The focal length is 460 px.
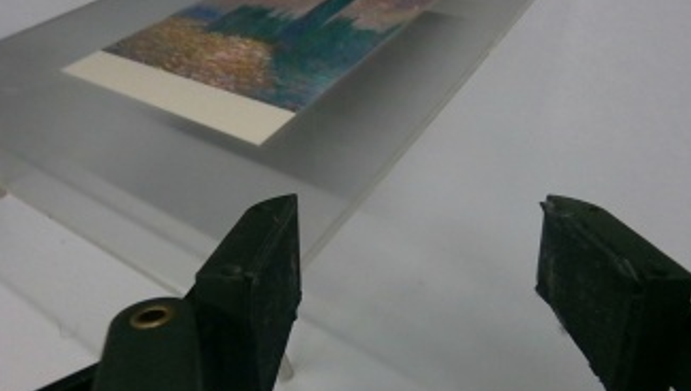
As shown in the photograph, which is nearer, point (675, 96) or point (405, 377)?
point (405, 377)

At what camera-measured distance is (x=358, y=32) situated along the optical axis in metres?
0.229

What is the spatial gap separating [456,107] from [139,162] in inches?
6.99

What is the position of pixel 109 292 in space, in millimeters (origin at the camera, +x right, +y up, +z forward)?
(-107, -44, 218)

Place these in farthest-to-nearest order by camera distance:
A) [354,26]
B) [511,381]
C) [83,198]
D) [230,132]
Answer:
1. [83,198]
2. [354,26]
3. [230,132]
4. [511,381]

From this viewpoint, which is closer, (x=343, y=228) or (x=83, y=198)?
(x=343, y=228)

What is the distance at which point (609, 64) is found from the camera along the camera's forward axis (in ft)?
0.778

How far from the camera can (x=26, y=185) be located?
27.7 centimetres

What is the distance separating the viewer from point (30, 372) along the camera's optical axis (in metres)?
0.201

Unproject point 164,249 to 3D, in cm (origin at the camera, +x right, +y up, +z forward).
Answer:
(-8.5, -2.6, 22.6)

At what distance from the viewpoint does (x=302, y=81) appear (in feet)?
0.658

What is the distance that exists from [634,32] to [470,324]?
19.6 centimetres

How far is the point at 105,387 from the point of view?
5.6 centimetres

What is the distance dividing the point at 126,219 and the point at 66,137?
94 millimetres

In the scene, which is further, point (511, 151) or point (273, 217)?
point (511, 151)

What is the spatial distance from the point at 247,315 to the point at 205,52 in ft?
0.631

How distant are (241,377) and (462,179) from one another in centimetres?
16.2

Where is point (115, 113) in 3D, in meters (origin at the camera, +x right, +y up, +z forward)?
(-0.143, 0.051, 0.302)

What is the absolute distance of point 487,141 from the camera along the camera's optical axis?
0.224m

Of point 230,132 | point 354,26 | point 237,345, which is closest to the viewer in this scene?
point 237,345

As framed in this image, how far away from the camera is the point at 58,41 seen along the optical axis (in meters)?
0.374

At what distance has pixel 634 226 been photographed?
181mm

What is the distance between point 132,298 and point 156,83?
0.316ft
